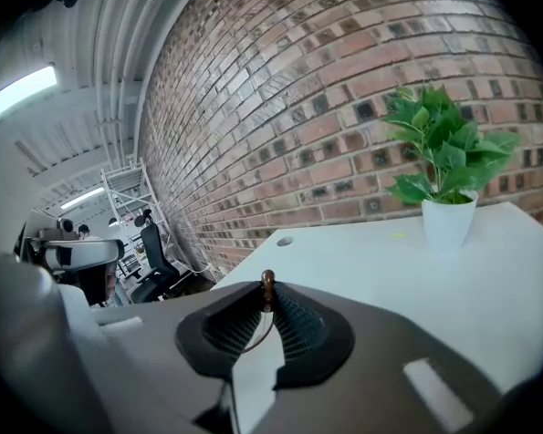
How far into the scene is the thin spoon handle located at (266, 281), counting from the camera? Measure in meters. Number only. 0.109
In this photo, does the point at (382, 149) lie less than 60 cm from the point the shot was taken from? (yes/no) Yes.
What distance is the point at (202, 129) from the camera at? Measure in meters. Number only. 0.562
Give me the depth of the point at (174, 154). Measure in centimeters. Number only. 82.7
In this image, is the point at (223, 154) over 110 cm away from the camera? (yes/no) No.
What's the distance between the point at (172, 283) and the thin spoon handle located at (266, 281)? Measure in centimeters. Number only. 162.6
